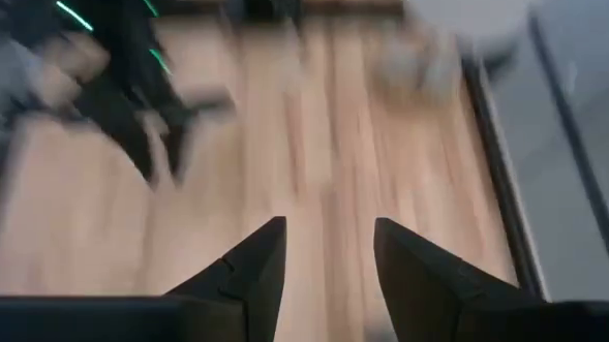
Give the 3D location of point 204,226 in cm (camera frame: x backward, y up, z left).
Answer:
(-45.7, -7.6, 13.6)

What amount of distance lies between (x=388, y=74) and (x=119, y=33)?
0.368m

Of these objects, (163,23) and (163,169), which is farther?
(163,23)

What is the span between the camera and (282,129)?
0.512 meters

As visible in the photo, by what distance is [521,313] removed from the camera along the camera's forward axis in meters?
0.046

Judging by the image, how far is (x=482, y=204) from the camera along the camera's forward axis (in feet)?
1.611

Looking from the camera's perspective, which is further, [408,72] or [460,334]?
[408,72]

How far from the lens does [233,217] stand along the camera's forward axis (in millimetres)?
463

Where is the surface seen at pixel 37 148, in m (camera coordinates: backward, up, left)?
(-0.480, 0.033, 0.384)

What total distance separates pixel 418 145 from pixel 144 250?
421mm

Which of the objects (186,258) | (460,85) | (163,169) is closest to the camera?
(186,258)

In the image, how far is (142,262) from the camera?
0.436 metres

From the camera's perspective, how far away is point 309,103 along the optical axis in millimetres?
530

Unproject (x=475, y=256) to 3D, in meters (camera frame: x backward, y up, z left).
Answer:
(-0.465, -0.120, -0.239)

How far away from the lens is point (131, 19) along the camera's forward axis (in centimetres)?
32.2

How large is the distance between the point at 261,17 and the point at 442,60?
309 mm

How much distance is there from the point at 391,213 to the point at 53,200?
469mm

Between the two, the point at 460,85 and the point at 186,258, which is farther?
the point at 460,85

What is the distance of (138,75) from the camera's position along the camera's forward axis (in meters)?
0.333

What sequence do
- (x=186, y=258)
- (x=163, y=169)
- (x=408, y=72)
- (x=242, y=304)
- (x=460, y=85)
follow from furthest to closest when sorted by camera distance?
(x=460, y=85), (x=408, y=72), (x=163, y=169), (x=186, y=258), (x=242, y=304)

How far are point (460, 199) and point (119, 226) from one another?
48.2 centimetres

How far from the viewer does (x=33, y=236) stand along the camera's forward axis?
0.440 m

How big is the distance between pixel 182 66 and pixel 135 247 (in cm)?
28.7
